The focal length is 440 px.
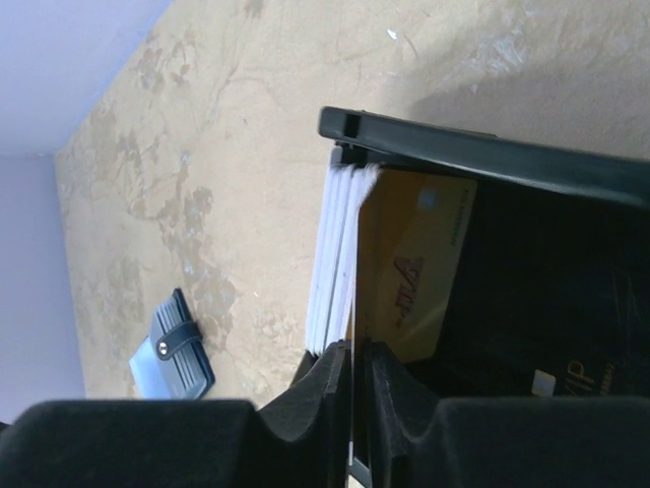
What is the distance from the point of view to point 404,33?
213mm

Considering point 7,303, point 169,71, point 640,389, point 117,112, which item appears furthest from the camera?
point 7,303

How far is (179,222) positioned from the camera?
1.440ft

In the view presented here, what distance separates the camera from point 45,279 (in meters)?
0.84

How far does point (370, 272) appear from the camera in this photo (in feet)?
0.47

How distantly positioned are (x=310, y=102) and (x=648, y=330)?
21.3cm

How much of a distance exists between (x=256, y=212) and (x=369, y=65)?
14.2 cm

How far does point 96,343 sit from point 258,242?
0.54 meters

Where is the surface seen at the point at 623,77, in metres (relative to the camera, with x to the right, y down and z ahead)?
(0.102, -0.057, 0.142)

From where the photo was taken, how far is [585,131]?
153mm

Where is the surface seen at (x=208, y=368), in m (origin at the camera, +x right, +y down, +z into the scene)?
(-0.106, 0.115, 0.415)

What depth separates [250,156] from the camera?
330mm

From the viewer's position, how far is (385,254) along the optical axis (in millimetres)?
148

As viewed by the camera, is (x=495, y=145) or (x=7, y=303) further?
(x=7, y=303)

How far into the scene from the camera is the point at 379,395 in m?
0.09

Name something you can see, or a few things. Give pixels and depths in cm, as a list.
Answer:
- upright gold card (413, 269): 16.0 cm
- black box (586, 173): 8.2 cm

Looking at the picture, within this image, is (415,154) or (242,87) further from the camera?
(242,87)

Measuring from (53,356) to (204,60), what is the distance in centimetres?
70.2
